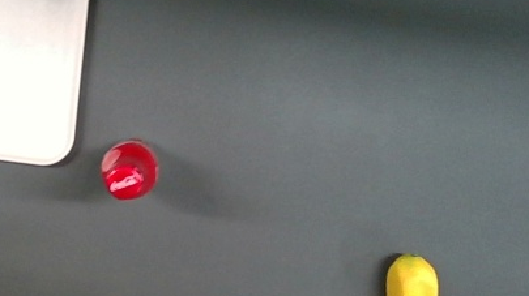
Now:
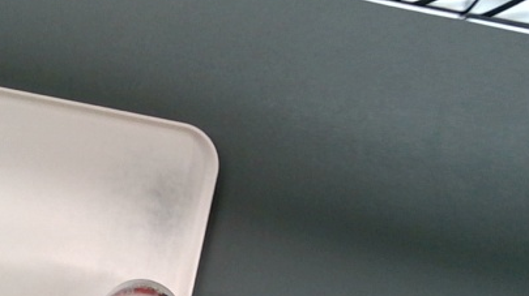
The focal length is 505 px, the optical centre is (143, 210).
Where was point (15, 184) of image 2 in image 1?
out of view
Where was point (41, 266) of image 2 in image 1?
out of view
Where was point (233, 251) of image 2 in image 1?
[113, 11]
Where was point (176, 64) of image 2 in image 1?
out of view
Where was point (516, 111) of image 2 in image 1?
out of view
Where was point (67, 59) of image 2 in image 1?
out of view
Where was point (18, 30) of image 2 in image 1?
out of view
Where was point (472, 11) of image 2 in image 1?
out of view
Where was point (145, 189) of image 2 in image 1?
out of view
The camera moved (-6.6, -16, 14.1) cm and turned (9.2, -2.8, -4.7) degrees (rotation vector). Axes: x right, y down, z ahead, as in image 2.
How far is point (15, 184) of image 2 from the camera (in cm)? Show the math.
Match in image 1: out of view, so can't triangulate
Depth by eye ≈ 43.3 cm
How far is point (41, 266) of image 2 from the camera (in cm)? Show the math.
Match in image 1: out of view, so can't triangulate
Depth by eye ≈ 43.3 cm
